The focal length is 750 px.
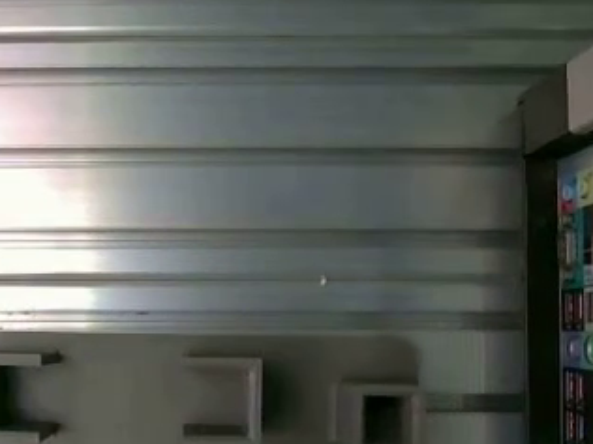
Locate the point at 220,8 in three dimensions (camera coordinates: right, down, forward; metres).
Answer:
(-0.038, -0.103, 0.375)

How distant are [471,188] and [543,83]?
0.056 meters

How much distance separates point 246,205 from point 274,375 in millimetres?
83

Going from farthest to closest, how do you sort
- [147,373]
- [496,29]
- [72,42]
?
[496,29] → [72,42] → [147,373]

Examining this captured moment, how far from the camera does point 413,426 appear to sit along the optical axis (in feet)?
1.040

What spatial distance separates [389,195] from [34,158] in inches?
6.78

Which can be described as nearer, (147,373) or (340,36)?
(147,373)

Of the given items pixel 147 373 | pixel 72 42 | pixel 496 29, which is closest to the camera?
pixel 147 373

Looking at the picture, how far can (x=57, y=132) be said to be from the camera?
1.167 feet

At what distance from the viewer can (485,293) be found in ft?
1.227

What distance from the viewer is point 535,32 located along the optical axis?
39.4 centimetres

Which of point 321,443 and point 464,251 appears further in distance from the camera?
point 464,251

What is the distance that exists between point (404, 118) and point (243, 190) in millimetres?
85

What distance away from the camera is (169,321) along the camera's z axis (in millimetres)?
352

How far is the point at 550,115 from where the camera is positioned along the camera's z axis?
34.7cm

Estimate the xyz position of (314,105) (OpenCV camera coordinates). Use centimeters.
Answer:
(0.7, -5.5, 37.4)

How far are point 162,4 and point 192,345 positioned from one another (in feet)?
0.547

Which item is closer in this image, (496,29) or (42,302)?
(42,302)

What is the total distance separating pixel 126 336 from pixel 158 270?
0.116 ft

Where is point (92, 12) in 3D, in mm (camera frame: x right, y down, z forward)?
(-99, -102, 366)

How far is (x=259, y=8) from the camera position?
0.377m

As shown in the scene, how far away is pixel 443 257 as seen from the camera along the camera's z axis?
374 millimetres

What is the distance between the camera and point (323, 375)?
13.87 inches
